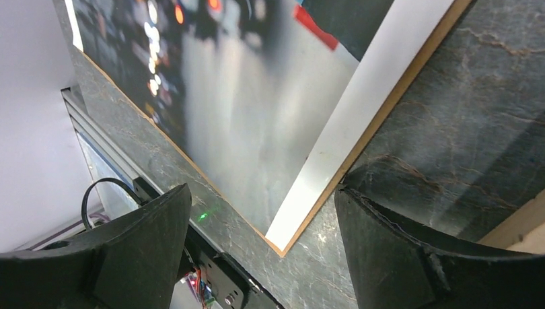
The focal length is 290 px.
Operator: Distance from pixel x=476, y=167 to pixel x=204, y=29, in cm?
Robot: 14.7 centimetres
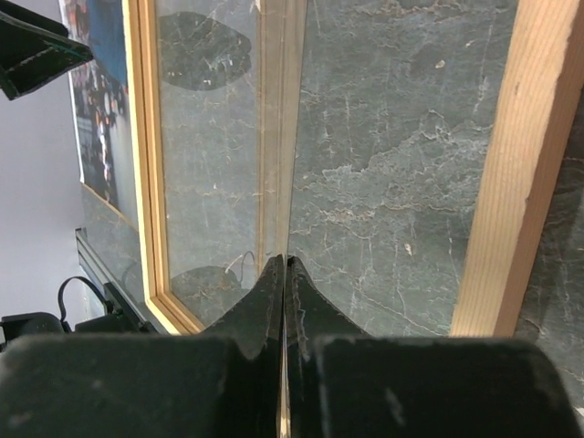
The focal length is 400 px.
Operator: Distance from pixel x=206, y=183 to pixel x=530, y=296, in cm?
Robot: 23.2 centimetres
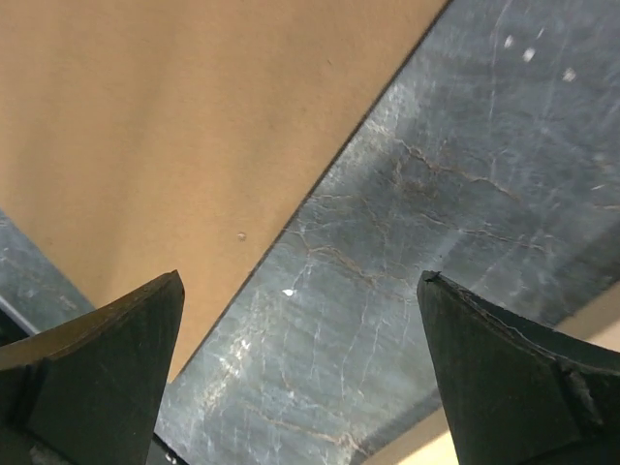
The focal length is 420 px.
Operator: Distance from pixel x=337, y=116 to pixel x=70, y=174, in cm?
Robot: 16.3 centimetres
